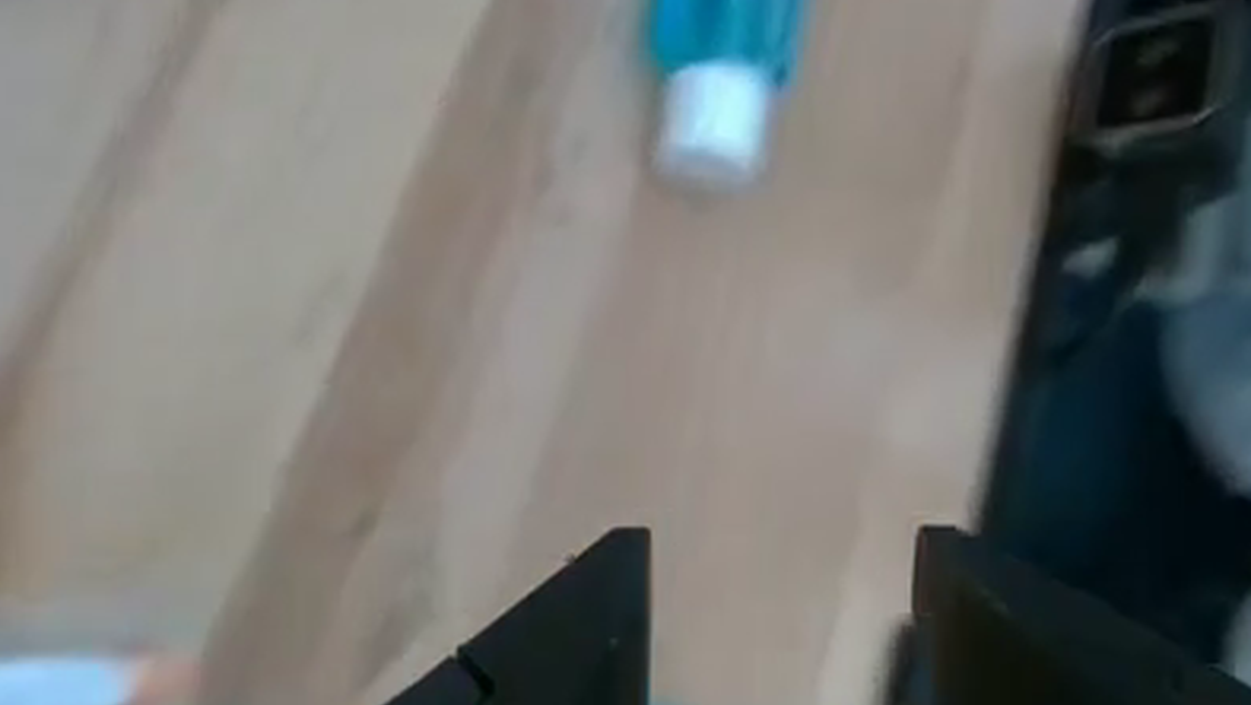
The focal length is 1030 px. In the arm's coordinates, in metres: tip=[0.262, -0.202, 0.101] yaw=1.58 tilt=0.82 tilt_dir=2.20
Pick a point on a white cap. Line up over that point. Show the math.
White cap: pixel (715, 103)
Spot straight below the gripper: (369, 525)
Offset right in the image ~ 0.066 m
Offset up in the image ~ 0.088 m
Image right, in the arm's axes = (cos(yaw), sin(yaw)) = (cos(1.58), sin(1.58)) = (-0.009, 1.000)
Image up, in the arm's axes = (-sin(yaw), cos(yaw)) = (-1.000, -0.009)
Move = offset right * image right + offset up * image up = 0.066 * (-0.009, 1.000) + 0.088 * (-1.000, -0.009) = (-0.089, 0.065) m
Goal = tip + move = (0.262, -0.202) + (-0.089, 0.065) = (0.173, -0.137) m
Distance to move = sqrt((-0.089)**2 + 0.065**2) = 0.110 m
Lined up to begin with (within 0.02 m)? 0.110 >= 0.02, so no
